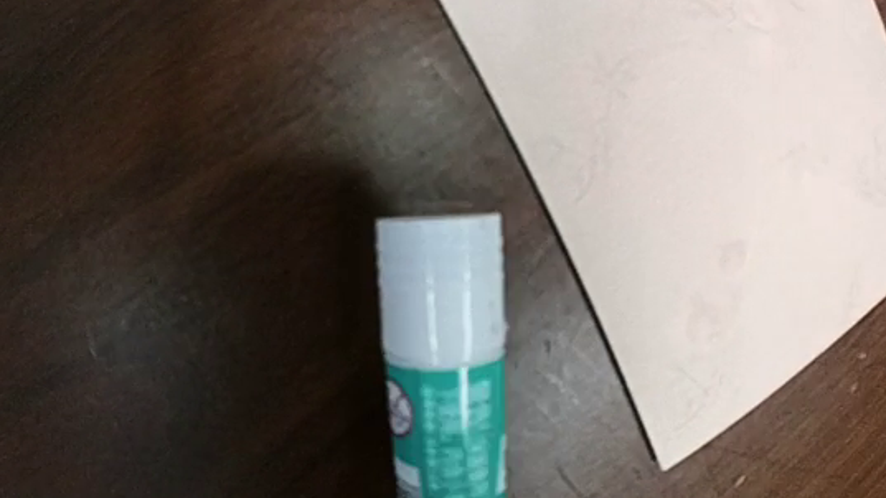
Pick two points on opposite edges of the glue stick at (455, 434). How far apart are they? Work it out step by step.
Real size ≈ 1.6 cm
Edges: (392, 438), (503, 432)
Apparent size = √((503 - 392)² + (438 - 432)²) = 111 px
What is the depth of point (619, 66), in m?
0.095
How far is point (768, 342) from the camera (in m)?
0.113
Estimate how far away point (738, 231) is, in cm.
10.6
